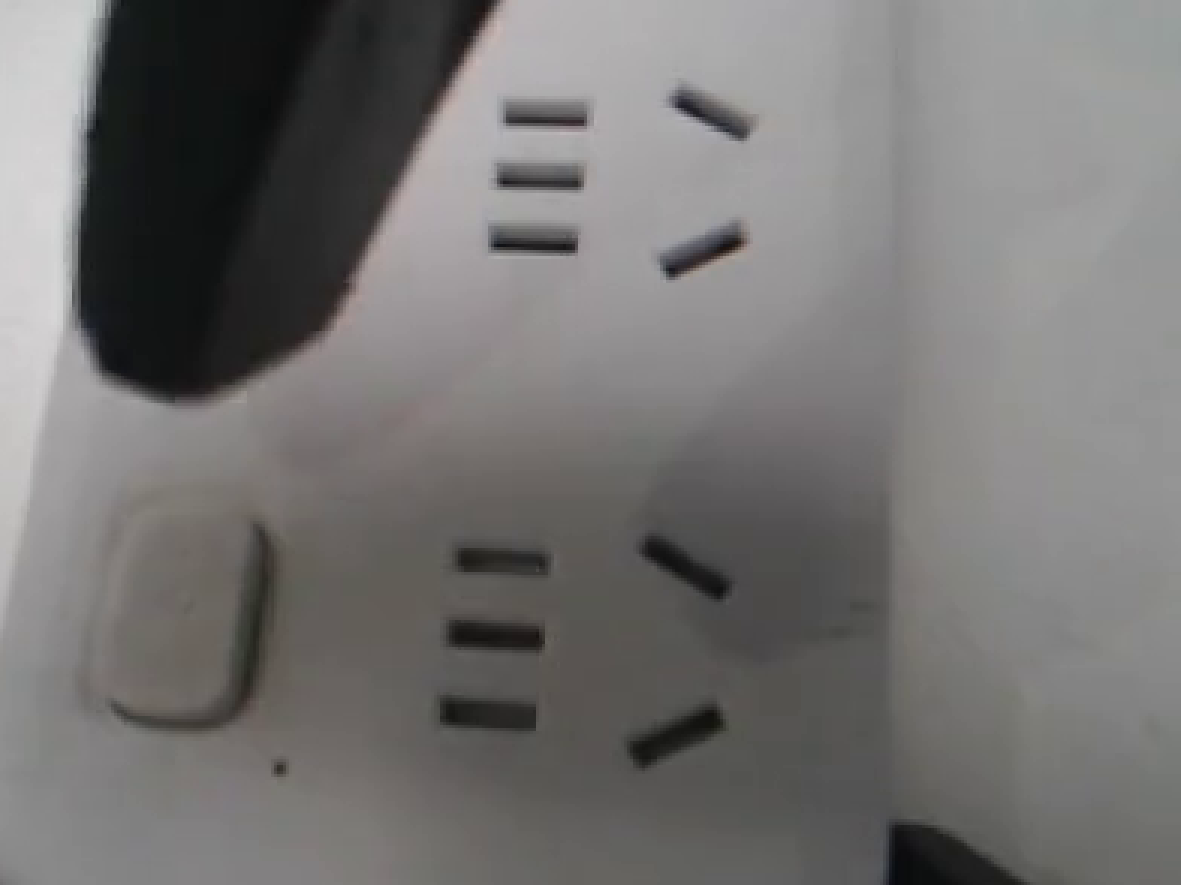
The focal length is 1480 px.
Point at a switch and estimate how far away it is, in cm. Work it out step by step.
Position in the image: (179, 630)
Endpoints: (159, 727), (204, 500)
Size in the image = sqrt((204 - 159)^2 + (727 - 500)^2) = 231 px
Physical size: about 1.9 cm
Depth = focal length * physical size / size in the image = 1480 * 1.9 / 231 = 12.2 cm
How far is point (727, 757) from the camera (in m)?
0.109
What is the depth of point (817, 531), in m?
0.115
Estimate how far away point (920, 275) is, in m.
0.156
